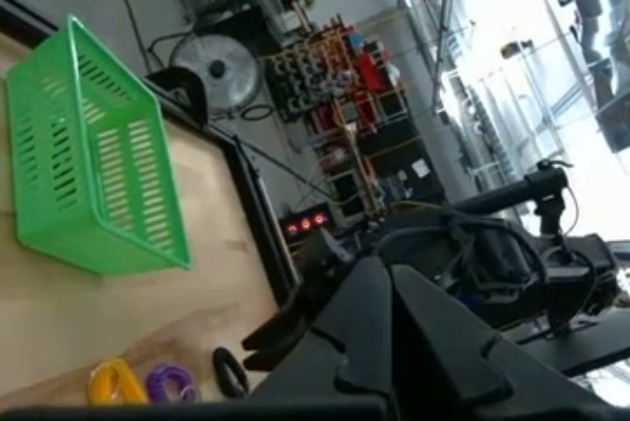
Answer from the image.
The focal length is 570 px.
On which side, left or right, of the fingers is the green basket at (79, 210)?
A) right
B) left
B)
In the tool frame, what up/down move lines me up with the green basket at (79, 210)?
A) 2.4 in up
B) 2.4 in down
B)
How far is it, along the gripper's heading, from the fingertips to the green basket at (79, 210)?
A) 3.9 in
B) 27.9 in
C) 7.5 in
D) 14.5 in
C)
